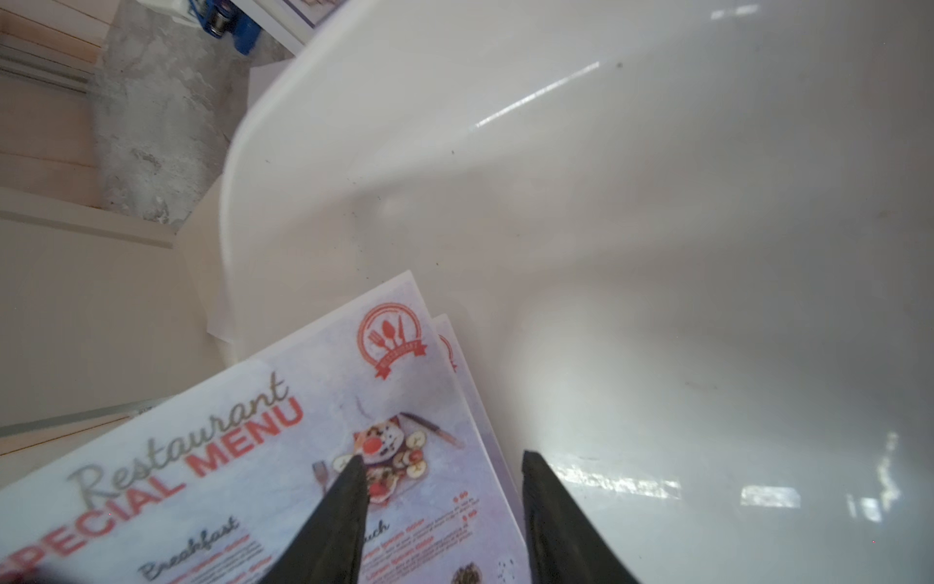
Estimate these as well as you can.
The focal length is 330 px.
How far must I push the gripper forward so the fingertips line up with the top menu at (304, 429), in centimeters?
2.2 cm
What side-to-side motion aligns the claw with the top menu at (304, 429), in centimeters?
left: 5.3 cm
